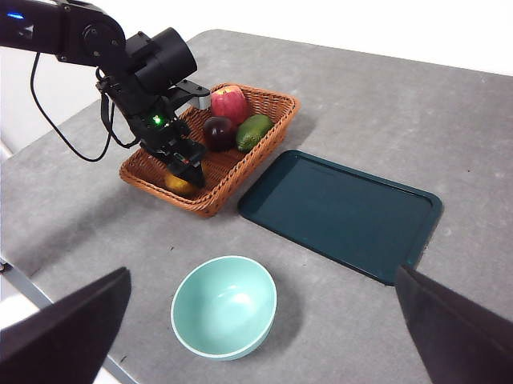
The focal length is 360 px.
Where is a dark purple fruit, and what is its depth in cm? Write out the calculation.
Position in the image: (220, 131)
Edges: (203, 134), (236, 134)
Size in pixels = 236 - 203 = 33 px
True size ~ 5.5 cm
Depth = focal length * true size / size in pixels = 360 * 5.5 / 33 = 60.0 cm
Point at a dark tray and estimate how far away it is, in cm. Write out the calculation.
Position in the image: (371, 223)
Edges: (265, 172), (424, 246)
Size in pixels = sqrt((424 - 265)**2 + (246 - 172)**2) = 175 px
True size ~ 26.5 cm
Depth = focal length * true size / size in pixels = 360 * 26.5 / 175 = 54.5 cm
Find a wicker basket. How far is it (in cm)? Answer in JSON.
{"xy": [139, 176], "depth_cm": 60.0}
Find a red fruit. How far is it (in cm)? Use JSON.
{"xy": [228, 103], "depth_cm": 64.2}
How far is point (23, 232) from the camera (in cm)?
60.3
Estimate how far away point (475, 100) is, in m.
0.654
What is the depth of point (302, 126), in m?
0.680
